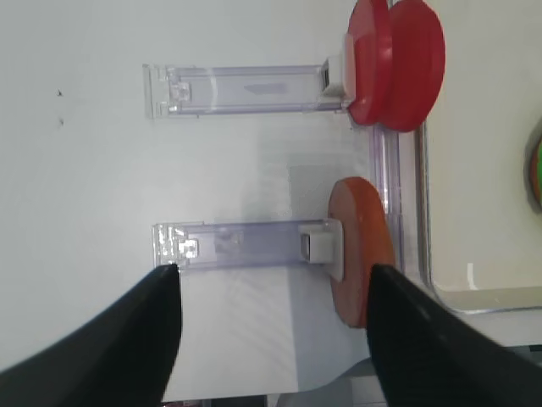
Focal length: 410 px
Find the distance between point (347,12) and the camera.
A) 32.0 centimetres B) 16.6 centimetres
A
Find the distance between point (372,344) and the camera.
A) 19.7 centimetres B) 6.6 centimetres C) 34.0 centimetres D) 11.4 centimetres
D
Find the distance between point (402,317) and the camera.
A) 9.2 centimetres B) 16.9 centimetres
A
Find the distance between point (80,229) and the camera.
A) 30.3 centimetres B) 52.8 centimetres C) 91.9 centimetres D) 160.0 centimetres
A
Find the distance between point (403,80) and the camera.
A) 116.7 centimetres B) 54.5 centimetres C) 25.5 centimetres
C
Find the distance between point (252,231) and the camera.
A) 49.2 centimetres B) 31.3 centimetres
B
